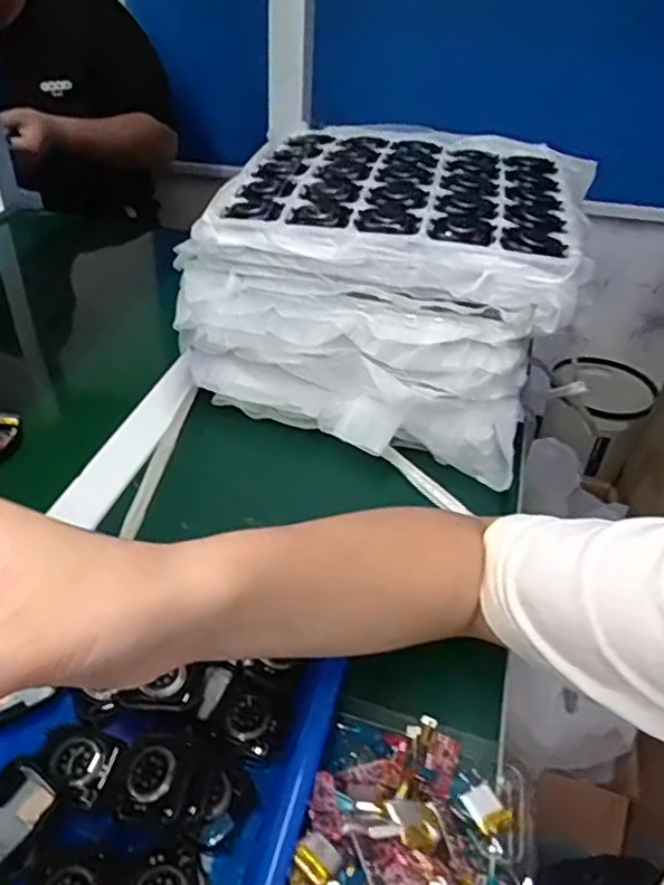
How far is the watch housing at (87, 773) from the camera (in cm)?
32.5
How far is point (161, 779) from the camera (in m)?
0.307
